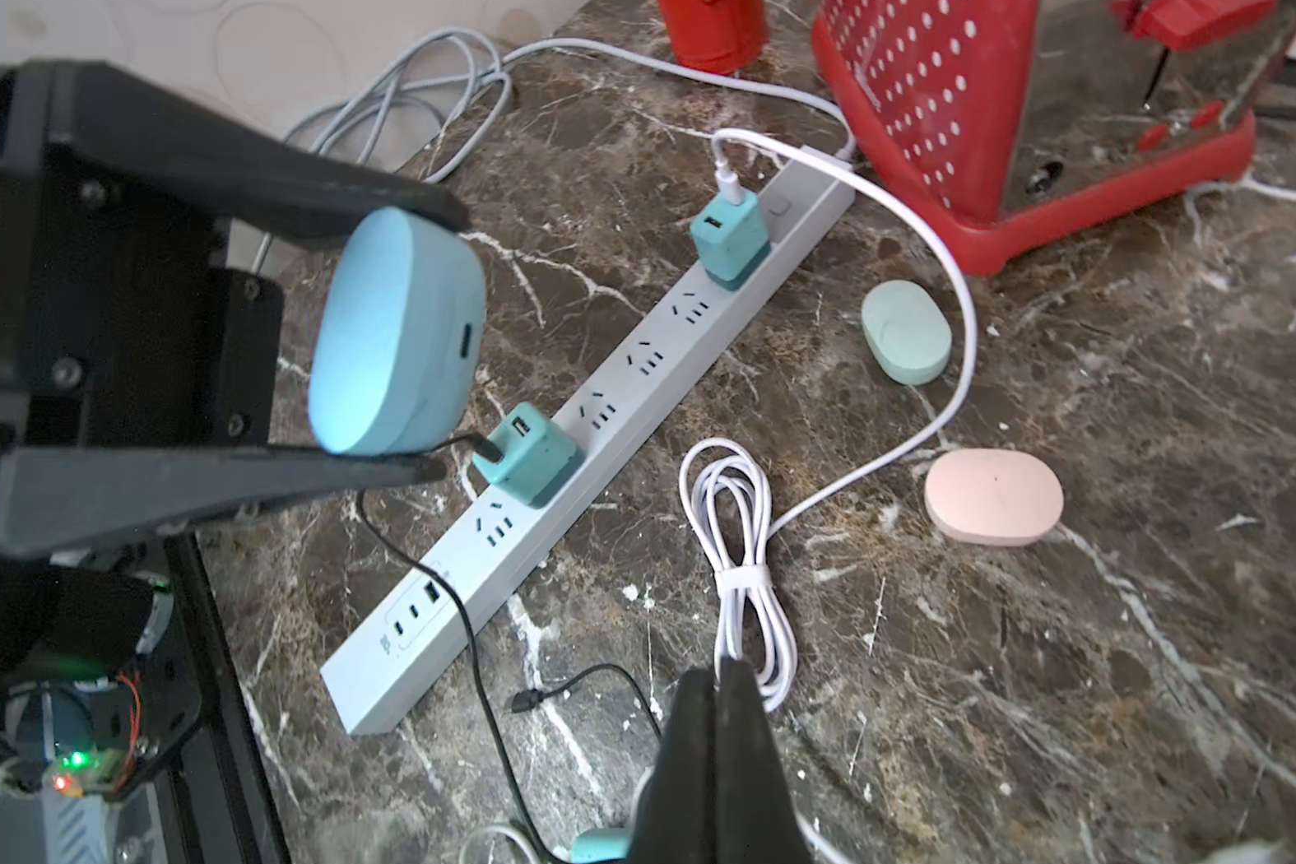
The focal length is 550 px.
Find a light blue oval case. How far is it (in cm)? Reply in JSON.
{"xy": [407, 291], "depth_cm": 12.8}
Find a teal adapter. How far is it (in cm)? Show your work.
Position in the image: (539, 462)
Endpoints: (495, 428), (560, 486)
Apparent span = √((560 − 495)² + (486 − 428)²) = 87 px
Physical span ≈ 4.8 cm
Distance = focal length × physical span ÷ apparent span = 550 × 4.8 ÷ 87 = 30.3 cm
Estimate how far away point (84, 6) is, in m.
0.435
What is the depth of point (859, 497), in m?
0.303
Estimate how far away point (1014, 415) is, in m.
0.301
